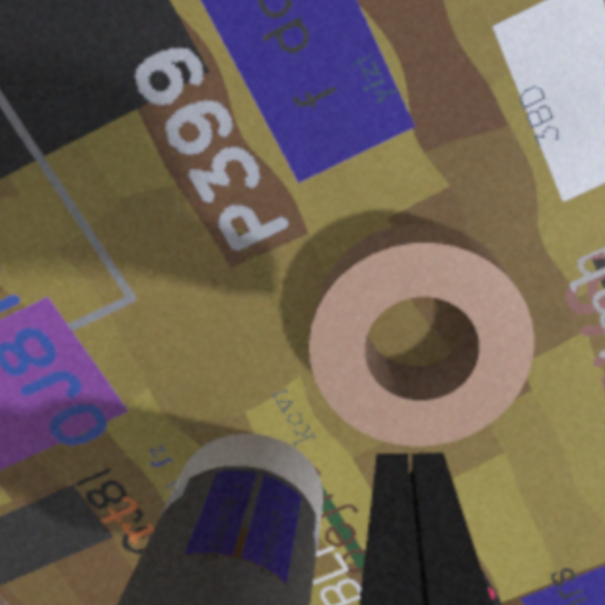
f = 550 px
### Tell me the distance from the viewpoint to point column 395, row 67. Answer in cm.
13.9 cm

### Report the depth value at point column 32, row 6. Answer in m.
0.146 m

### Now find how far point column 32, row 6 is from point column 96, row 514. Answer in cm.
16.2 cm

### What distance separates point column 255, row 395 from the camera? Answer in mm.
186 mm

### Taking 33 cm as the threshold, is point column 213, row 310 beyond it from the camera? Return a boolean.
False

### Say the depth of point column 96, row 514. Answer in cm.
21.3 cm

